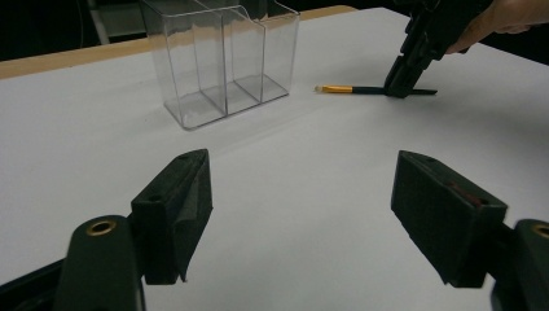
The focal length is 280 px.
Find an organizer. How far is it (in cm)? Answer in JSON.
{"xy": [223, 42], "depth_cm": 22.2}
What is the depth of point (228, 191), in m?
0.21
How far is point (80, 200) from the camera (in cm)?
19.5
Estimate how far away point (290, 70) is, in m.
0.29
